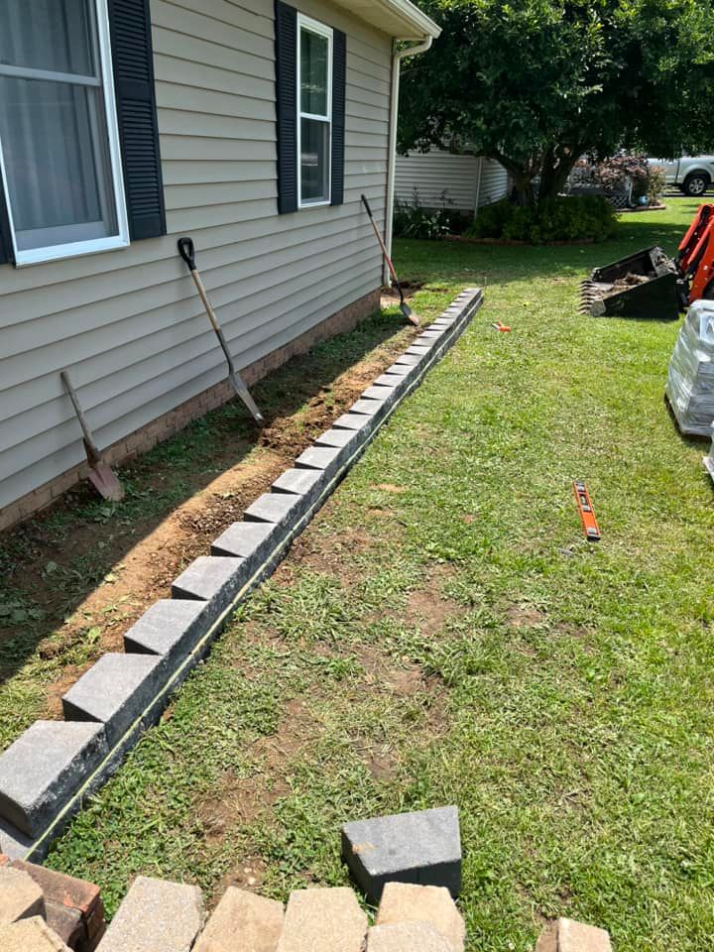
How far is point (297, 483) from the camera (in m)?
3.730
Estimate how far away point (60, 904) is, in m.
1.641
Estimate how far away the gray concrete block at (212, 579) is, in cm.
286.1
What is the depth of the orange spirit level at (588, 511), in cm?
380.1
